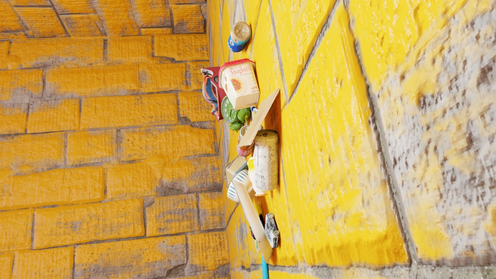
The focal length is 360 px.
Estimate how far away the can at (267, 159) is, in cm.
88.2
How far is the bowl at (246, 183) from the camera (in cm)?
121.8
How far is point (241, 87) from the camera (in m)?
1.04
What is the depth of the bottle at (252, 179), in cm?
98.3
